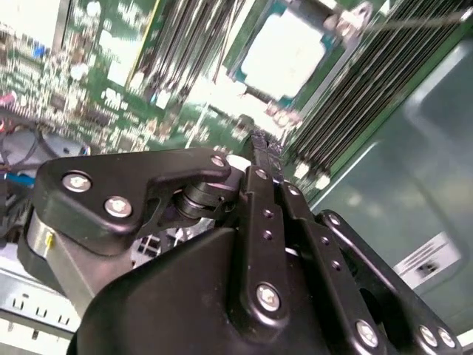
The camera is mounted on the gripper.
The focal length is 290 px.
Give me the range from the camera to the thin lever. I need it in inches. Number only.
7.0
Give me the range from the camera to the cpu. I need it in inches. Number only.
7.4
Judging by the image, how wide do you think the cpu is? I need it in inches. Number only.
1.7
Now find how far the cpu at (284, 55) is from the thin lever at (422, 21). I need it in inches. Number only.
3.4
